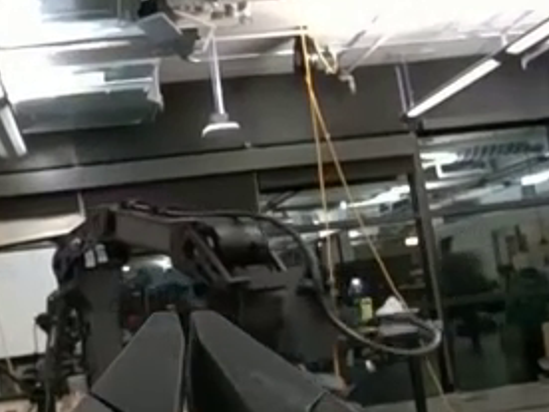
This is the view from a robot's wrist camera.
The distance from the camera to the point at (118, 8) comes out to 3.5 m.
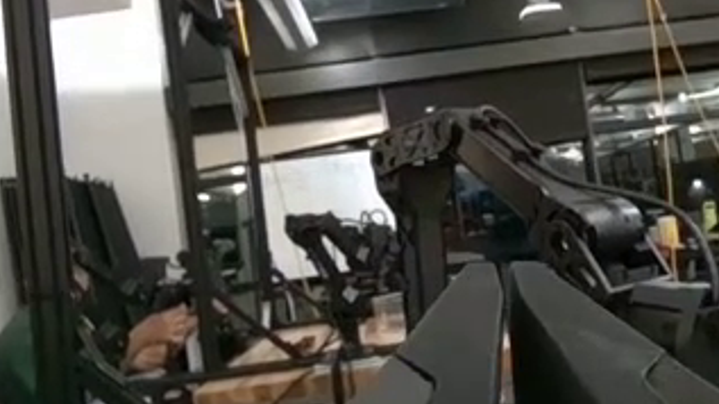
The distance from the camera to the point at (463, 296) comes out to 0.1 m.
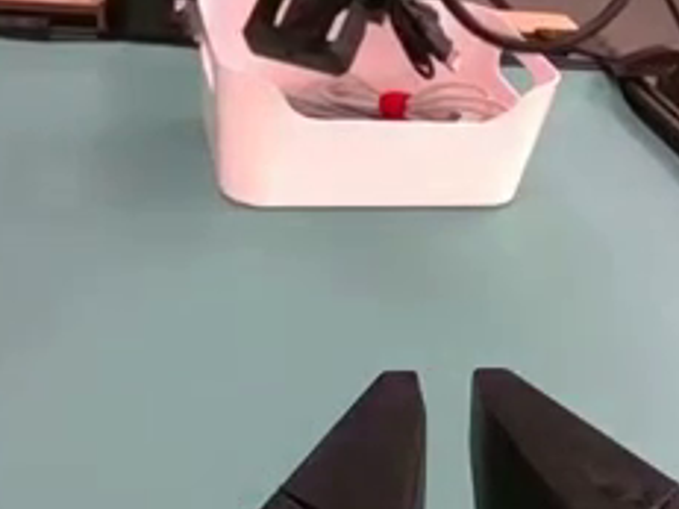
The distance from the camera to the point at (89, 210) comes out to 0.5 m.
